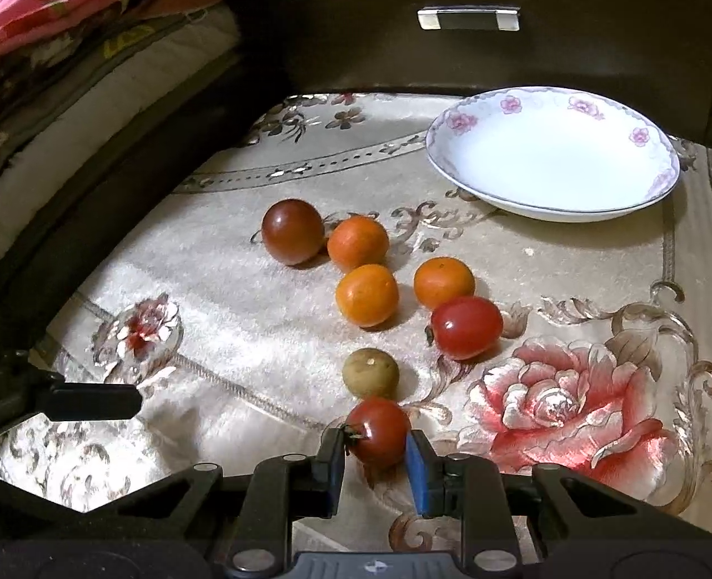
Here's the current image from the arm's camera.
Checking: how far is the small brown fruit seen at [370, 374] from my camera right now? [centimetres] 17.6cm
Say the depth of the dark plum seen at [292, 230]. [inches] 9.6in
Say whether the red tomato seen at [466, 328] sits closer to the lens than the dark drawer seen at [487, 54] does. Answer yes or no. Yes
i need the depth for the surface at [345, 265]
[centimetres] 23.2cm
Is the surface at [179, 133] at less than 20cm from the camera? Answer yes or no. No
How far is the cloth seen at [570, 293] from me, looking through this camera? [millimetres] 197mm
